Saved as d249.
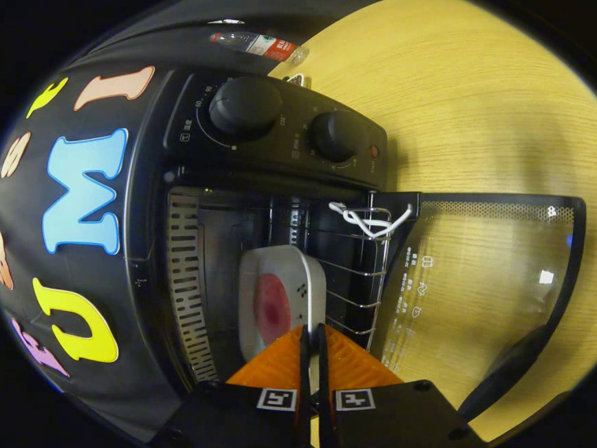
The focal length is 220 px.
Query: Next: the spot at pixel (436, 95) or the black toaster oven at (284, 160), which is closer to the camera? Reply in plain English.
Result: The black toaster oven at (284, 160) is in front.
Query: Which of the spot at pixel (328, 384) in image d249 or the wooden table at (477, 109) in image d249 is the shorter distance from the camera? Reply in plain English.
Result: The spot at pixel (328, 384) in image d249 is closer to the camera.
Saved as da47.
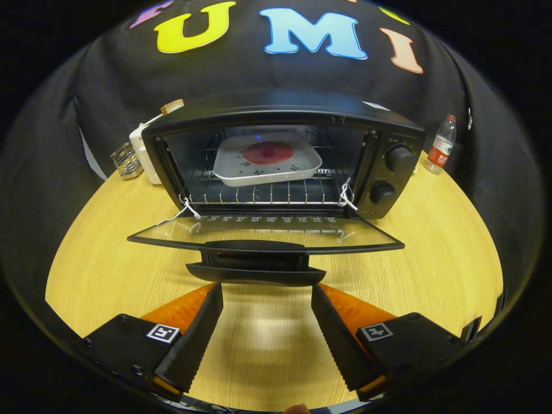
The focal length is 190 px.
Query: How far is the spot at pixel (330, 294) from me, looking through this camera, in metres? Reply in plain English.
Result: Its depth is about 0.120 m.
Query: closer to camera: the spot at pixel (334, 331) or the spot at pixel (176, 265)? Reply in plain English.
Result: It's the spot at pixel (334, 331).
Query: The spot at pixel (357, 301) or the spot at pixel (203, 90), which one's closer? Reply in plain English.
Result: The spot at pixel (357, 301) is closer.
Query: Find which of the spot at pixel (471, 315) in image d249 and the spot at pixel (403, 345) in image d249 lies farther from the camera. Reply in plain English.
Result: That would be the spot at pixel (403, 345) in image d249.
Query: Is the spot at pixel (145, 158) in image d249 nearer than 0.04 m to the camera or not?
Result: no
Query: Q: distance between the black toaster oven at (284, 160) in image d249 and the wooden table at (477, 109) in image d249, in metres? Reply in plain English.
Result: Roughly 0.169 m in a straight line.
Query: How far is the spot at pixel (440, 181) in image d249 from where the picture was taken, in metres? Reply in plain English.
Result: It's roughly 0.140 m from the lens.
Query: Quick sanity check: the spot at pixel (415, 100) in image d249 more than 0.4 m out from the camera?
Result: no
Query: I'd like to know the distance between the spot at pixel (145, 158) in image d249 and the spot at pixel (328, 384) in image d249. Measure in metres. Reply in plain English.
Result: 0.141 m or so.
